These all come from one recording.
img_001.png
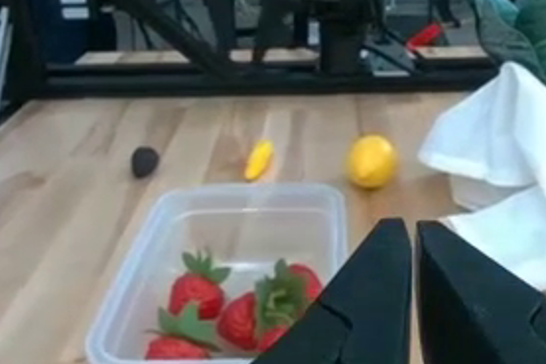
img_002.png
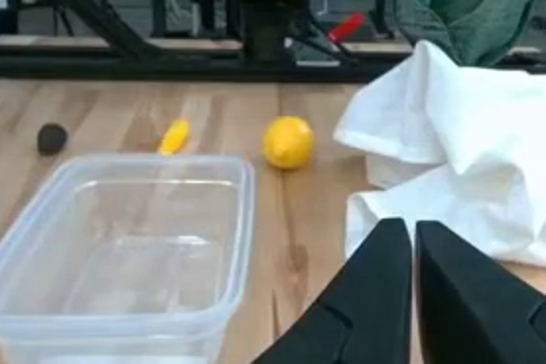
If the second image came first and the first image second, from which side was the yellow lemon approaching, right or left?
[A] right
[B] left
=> [B] left
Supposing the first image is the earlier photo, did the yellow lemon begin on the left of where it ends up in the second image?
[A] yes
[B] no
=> [B] no
